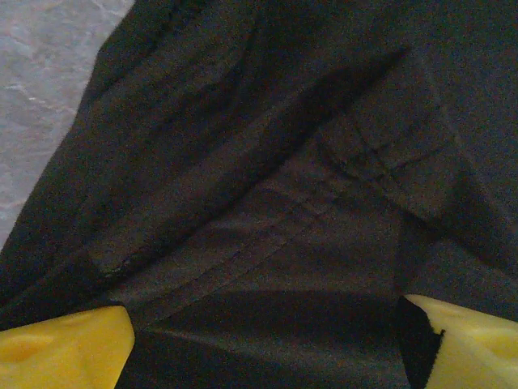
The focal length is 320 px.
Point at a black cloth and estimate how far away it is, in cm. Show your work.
Position in the image: (257, 178)
Edges: (31, 194), (489, 194)
Apparent size = 489 - 31 = 458 px
Real size ~ 14.5 cm
Depth = focal length * real size / apparent size = 320 * 14.5 / 458 = 10.1 cm
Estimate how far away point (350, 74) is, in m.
0.10
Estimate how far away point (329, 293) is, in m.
0.11
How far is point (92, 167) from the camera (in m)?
0.09
